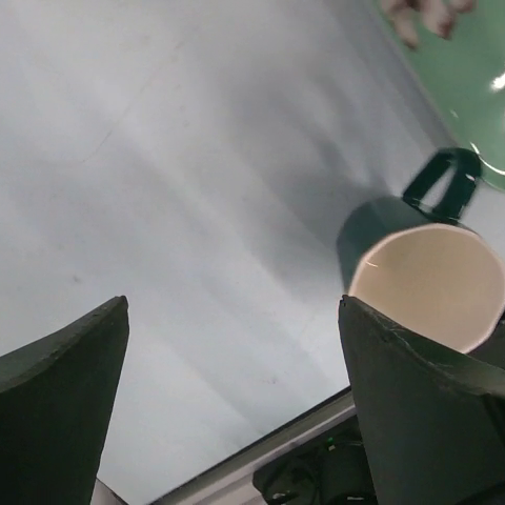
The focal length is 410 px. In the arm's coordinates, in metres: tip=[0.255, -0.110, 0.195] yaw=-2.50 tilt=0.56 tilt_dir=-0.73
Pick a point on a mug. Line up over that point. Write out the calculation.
Mug: at (422, 268)
Going straight down, the gripper lands at: (263, 199)
Gap right in the picture ≈ 0.110 m
Gap up in the picture ≈ -0.033 m
Picture right, in the arm's axes = (cos(yaw), sin(yaw)) = (cos(-2.50), sin(-2.50)) = (-0.801, -0.598)
Picture up, in the arm's axes = (-sin(yaw), cos(yaw)) = (0.598, -0.801)
Move = gap right * picture right + gap up * picture up = 0.110 * (-0.801, -0.598) + (-0.033) * (0.598, -0.801) = (-0.108, -0.039) m
New position = tip + move = (0.255, -0.110) + (-0.108, -0.039) = (0.147, -0.149) m
Length of the move = sqrt((-0.108)^2 + (-0.039)^2) = 0.115 m
Lined up already (within 0.02 m)? 0.115 >= 0.02, so no
